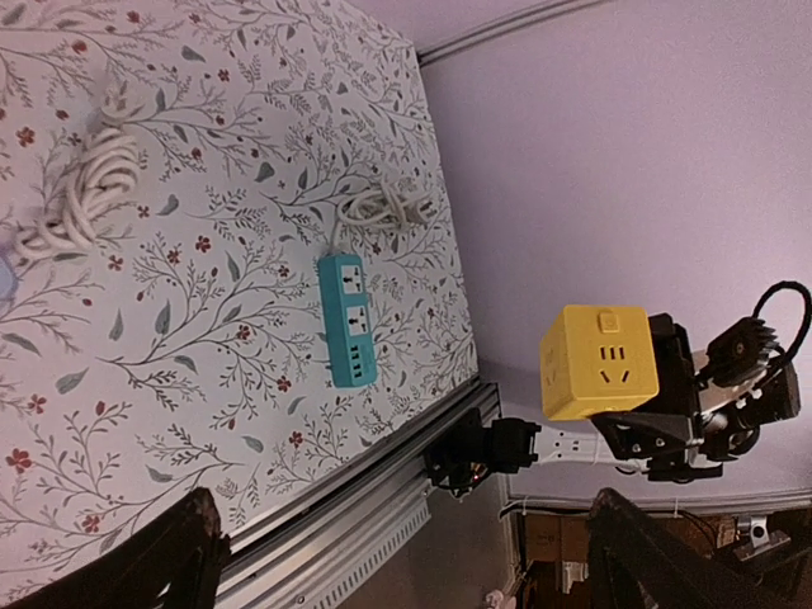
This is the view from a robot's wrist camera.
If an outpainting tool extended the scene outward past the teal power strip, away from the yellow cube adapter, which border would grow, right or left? Left.
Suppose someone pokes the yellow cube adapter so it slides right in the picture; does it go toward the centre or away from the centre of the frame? Away from the centre.
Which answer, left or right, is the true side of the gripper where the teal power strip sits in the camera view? Left.
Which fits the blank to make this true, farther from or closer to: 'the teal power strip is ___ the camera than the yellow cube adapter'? Farther from.
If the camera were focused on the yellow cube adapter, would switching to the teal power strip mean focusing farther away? Yes.
